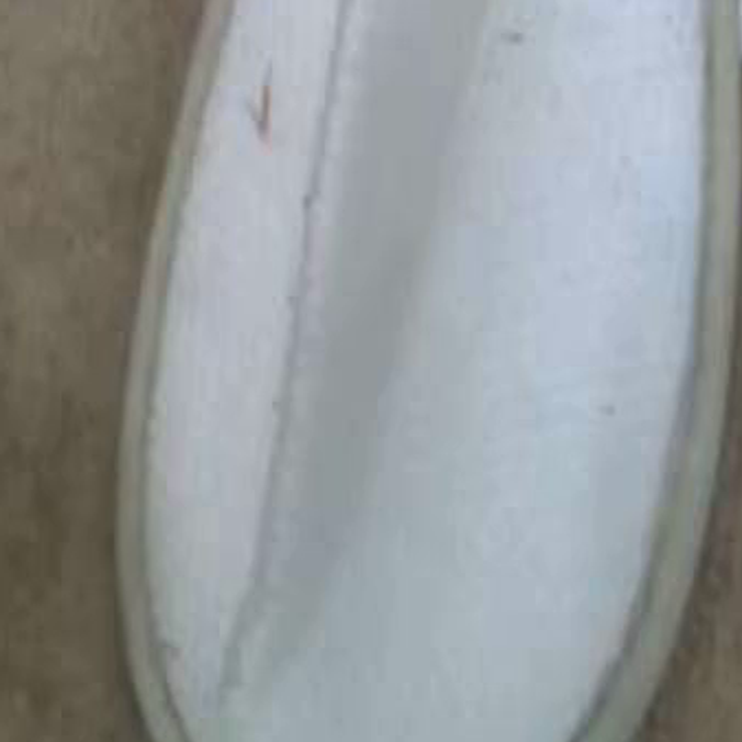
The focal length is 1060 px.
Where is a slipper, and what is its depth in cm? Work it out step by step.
Pixel: (437, 328)
Edge pixels: (174, 149), (737, 209)
Apparent size = √((737 − 174)² + (209 − 149)²) = 566 px
Actual size ≈ 10.6 cm
Distance = focal length × actual size ÷ apparent size = 1060 × 10.6 ÷ 566 = 19.9 cm
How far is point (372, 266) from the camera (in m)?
0.18
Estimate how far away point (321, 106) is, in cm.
18.9
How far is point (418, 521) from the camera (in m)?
0.18
